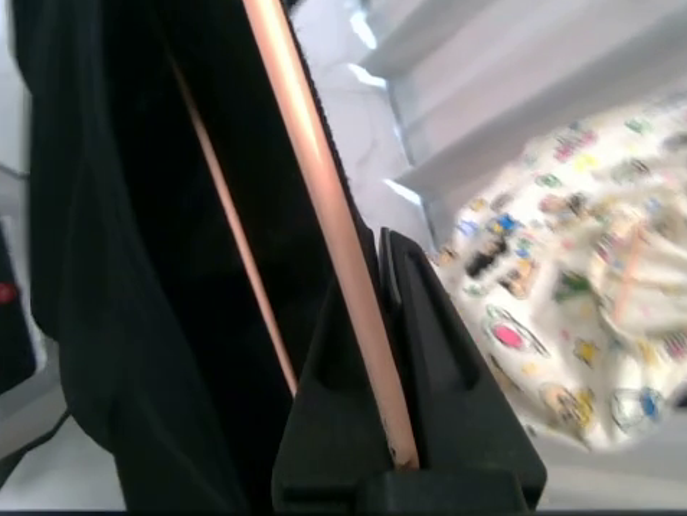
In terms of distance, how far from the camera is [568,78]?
108.4 centimetres

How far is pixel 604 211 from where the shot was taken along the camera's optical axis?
46.0 cm

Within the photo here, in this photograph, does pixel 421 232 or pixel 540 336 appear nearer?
pixel 540 336

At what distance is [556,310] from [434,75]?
1177 mm

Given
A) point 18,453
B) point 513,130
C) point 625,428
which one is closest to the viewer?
point 625,428

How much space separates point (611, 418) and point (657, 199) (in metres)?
0.22

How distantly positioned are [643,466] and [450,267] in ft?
2.82

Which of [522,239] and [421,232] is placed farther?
[421,232]

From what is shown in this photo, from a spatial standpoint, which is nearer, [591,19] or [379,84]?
[591,19]

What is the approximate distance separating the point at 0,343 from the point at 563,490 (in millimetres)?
1353

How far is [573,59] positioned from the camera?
1.08 m

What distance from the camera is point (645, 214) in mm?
429

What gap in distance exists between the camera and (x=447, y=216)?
149.2 cm

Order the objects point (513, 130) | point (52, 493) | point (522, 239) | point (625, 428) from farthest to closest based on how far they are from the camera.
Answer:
point (513, 130), point (52, 493), point (522, 239), point (625, 428)

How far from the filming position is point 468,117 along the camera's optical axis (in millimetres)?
1353

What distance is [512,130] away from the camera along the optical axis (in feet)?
3.94

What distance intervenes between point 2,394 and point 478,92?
1.28 meters

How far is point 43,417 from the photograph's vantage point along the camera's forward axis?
697mm

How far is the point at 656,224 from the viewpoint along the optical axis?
0.42 meters

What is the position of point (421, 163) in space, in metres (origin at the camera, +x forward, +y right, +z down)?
(1.422, 0.236, -0.287)

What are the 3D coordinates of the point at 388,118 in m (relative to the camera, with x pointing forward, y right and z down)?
(1.571, 0.150, -0.467)

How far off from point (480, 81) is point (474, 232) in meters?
0.86

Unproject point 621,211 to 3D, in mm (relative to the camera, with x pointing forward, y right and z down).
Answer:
(445, 265, -45)
